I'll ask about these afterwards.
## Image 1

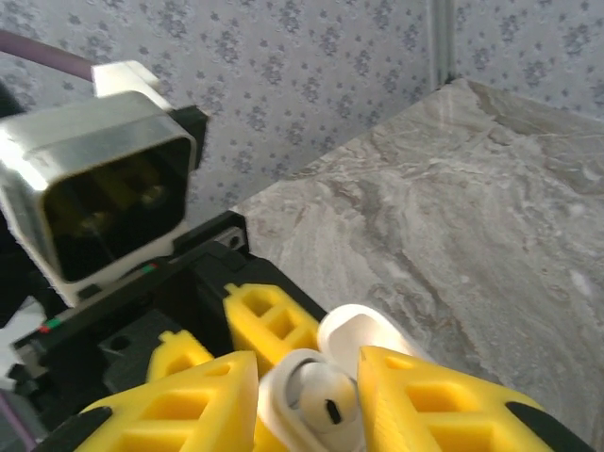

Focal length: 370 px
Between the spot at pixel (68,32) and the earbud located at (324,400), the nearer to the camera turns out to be the earbud located at (324,400).
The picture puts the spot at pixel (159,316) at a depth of 0.123 meters.
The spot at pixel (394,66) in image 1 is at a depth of 0.742 meters.
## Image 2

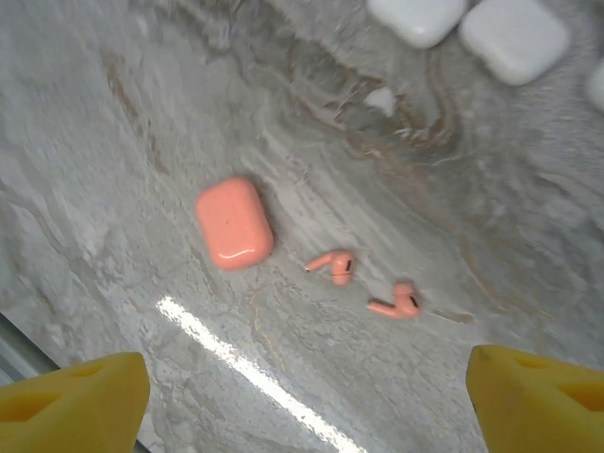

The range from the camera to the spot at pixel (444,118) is 0.241 meters.
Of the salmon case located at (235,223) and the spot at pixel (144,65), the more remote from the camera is the spot at pixel (144,65).
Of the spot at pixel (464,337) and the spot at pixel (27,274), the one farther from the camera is the spot at pixel (27,274).
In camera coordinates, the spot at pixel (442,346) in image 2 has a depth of 0.227 meters.
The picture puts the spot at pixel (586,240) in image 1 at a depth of 0.422 meters.
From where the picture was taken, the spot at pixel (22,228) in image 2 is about 0.292 meters away.
